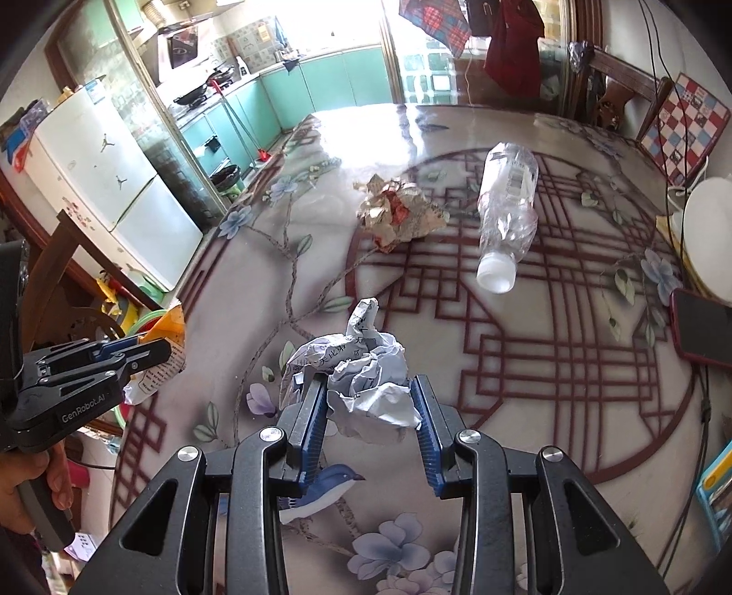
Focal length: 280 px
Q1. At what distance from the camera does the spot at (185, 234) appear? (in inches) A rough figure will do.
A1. Roughly 61in.

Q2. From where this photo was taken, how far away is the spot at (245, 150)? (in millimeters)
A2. Roughly 1891mm.

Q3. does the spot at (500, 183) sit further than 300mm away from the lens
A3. No.

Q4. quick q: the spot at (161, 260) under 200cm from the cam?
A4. Yes.

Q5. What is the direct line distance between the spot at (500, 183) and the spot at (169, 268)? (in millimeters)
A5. Roughly 1862mm.

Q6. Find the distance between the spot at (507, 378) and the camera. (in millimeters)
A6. Roughly 190mm.

